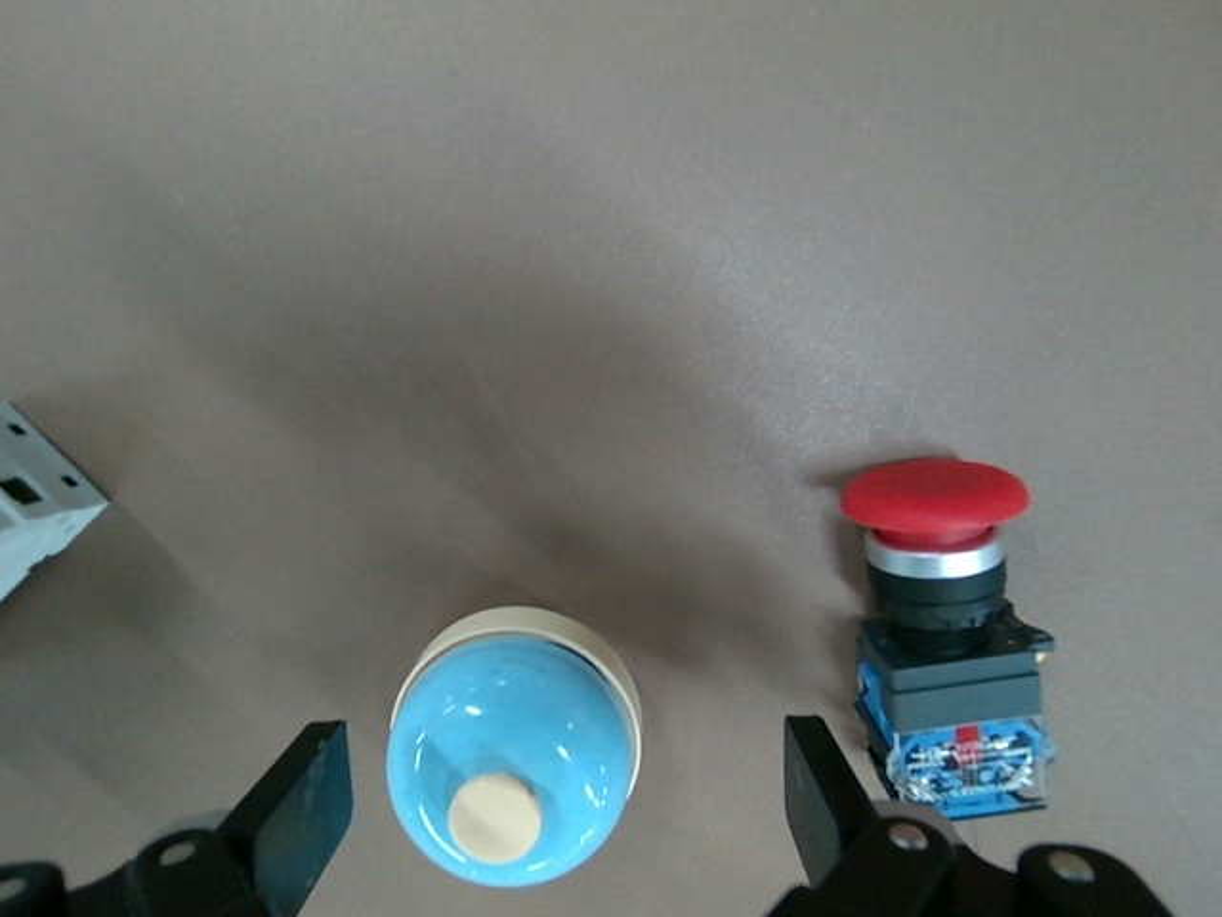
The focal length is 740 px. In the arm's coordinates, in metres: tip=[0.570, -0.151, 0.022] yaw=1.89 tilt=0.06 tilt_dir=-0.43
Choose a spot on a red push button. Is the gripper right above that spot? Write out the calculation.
Red push button: at (946, 631)
Going straight down, the gripper lands at: (566, 730)
Error right in the image ≈ 0.082 m
Error up in the image ≈ 0.023 m
Image right, in the arm's axes = (cos(yaw), sin(yaw)) = (cos(1.89), sin(1.89)) = (-0.314, 0.949)
Image up, in the arm's axes = (-sin(yaw), cos(yaw)) = (-0.949, -0.314)
Move = error right · image right + error up · image up = 0.082 · (-0.314, 0.949) + 0.023 · (-0.949, -0.314) = (-0.048, 0.071) m
Goal = tip + move = (0.570, -0.151) + (-0.048, 0.071) = (0.522, -0.080) m
Distance to move = √((-0.048)² + 0.071²) = 0.086 m
Lined up (within 0.02 m)? 0.086 ≥ 0.02, so no
